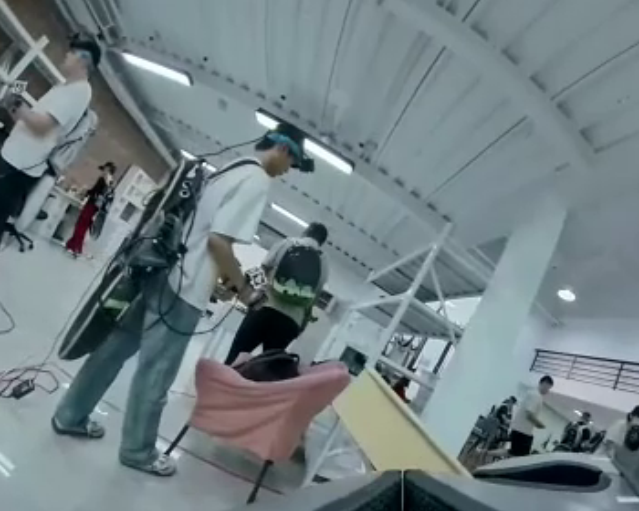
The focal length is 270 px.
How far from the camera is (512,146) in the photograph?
183.9cm

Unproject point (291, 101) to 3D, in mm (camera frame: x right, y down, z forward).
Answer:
(-363, -1699, 3118)

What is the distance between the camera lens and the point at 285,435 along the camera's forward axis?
115.1 centimetres

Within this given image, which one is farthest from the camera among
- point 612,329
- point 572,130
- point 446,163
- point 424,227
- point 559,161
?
point 612,329

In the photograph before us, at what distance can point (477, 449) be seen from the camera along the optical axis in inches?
131.09

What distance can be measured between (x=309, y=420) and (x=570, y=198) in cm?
225.5

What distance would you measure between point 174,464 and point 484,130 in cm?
292.7

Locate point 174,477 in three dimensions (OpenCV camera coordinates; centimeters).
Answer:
(-77.7, 97.5, 104.0)

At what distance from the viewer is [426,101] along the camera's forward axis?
6.842 feet

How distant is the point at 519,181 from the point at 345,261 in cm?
372.5

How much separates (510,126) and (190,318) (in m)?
2.31

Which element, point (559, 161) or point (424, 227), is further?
point (424, 227)

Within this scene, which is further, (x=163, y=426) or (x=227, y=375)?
(x=163, y=426)

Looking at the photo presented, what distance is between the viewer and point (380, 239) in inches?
190.43

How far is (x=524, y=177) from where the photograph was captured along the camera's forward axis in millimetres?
1956

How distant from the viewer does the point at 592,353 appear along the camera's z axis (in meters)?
4.27

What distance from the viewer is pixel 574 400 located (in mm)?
3957

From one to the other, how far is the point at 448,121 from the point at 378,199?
1.75 m

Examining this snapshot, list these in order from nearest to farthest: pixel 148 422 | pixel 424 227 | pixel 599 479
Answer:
pixel 599 479 < pixel 148 422 < pixel 424 227

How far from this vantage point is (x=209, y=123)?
4.63 meters

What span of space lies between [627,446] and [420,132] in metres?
2.70

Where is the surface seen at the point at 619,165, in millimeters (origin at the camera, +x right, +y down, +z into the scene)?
(1674, -707, 1076)

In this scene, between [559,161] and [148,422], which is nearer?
[148,422]
